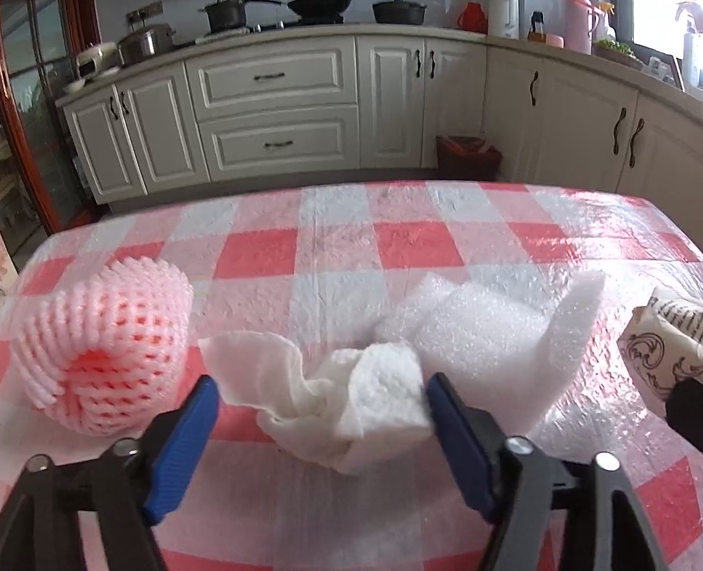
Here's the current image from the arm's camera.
- Quick check: how far is the crumpled tissue located at x=340, y=403 from point x=248, y=561? Give it in meters.
- ~0.077 m
- Quick one: depth of point x=225, y=359? Give it in meters.
- ~0.127 m
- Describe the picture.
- A two-fingered gripper is around a crumpled white tissue on a red-and-white checked tablecloth, with foam pieces nearby and white kitchen cabinets behind.
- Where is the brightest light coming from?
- The brightest light comes from the window at the upper right.
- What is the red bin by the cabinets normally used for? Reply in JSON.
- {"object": "red bin", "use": "holding trash"}
